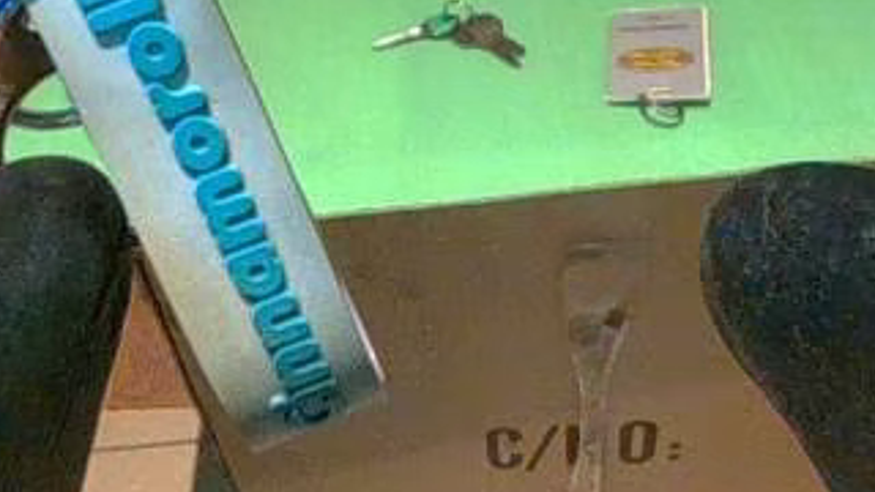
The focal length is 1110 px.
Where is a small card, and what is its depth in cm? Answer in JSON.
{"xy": [657, 47], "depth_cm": 56.8}
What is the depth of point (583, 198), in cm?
52.5
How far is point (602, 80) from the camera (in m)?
0.561
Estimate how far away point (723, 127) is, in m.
0.524
